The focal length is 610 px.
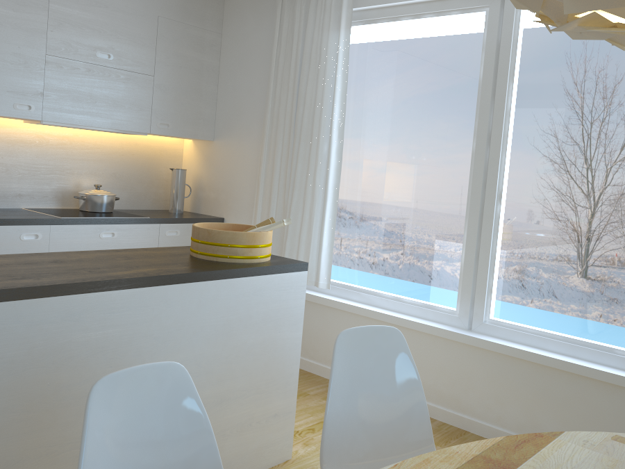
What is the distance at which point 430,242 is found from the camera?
3745 millimetres

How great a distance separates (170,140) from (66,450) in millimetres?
3346

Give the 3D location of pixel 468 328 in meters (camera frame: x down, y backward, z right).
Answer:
(0.54, -3.58, 0.90)

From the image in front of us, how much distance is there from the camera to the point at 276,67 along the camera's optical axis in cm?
436

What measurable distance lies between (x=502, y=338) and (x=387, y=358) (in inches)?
64.2

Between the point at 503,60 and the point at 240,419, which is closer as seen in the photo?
the point at 240,419

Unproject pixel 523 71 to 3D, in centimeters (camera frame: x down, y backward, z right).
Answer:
(-90, -333, 116)

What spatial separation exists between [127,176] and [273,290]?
2.53 m

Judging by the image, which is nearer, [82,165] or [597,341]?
[597,341]

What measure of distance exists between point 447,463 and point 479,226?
222 cm

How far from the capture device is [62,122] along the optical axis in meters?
3.96

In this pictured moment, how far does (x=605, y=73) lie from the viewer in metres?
3.06

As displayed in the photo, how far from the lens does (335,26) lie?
13.2ft

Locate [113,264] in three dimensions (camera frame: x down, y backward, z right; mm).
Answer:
(117, -2423, -782)

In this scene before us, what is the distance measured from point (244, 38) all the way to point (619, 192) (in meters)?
2.92

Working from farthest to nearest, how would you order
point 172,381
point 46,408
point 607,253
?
1. point 607,253
2. point 46,408
3. point 172,381

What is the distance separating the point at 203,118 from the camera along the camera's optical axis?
15.8ft

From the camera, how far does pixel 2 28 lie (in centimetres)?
360

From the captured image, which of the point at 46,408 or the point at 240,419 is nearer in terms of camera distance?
the point at 46,408

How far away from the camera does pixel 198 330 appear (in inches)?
96.7

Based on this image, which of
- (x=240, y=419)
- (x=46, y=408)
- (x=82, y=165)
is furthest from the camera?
(x=82, y=165)

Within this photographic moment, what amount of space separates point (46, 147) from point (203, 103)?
3.95 feet

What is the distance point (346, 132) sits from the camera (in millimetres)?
4151
